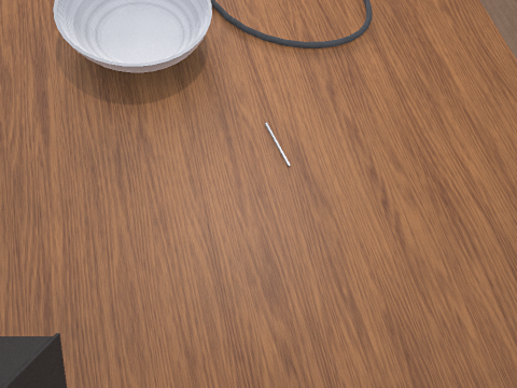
Where is the driver bit vertically relative to where my hand is pointing, in the wrist camera image, in inches? Use a full sentence.

In the end effector frame, the vertical misalignment between the approach axis and the driver bit is 1.0 inches up.

What left-right and up-down translation of the end effector aligns it with the bowl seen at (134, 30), leaving depth alone, in inches? Use a full sentence.

Getting the TCP in line with the bowl takes 5.8 inches left and 4.9 inches up.

What is the lateral distance, with direction, from the gripper tips to the driver bit, in inches? Use a full sentence.

Laterally, the driver bit lies away from the gripper tips by 0.5 inches left.

How far does the arm still need to advance before the fingertips are even with the driver bit, in inches? Use a full sentence.

The along-axis distance from the fingertips to the driver bit works out to 11.0 inches.

The bowl — depth, in inches? Use a full sentence.

The picture puts the bowl at a depth of 15.7 inches.

Horizontally speaking, is pixel (331, 235) right of the tool tip?

yes

Side of pixel (507, 193) with respect to the end effector: left or right? Use a full sentence.

Relative to the end effector, pixel (507, 193) falls on the right.

